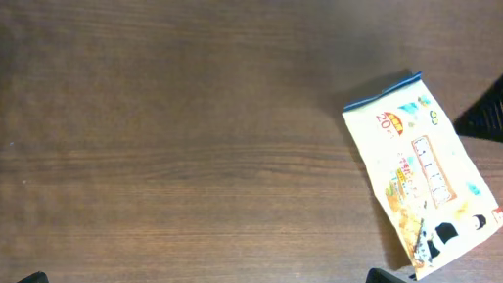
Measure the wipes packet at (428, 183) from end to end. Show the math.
Real size: about 22.2 cm
Endpoints: (382, 92), (463, 253)
Size in pixels = sqrt((463 - 382)^2 + (253 - 92)^2) = 180 px
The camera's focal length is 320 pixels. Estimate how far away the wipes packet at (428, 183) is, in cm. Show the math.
Depth = focal length * real size / size in pixels = 320 * 22.2 / 180 = 39.5 cm
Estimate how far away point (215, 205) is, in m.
0.36
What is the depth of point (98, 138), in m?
0.36
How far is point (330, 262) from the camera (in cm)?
37.3
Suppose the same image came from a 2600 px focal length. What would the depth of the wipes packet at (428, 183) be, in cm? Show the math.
Depth = focal length * real size / size in pixels = 2600 * 22.2 / 180 = 320.7 cm
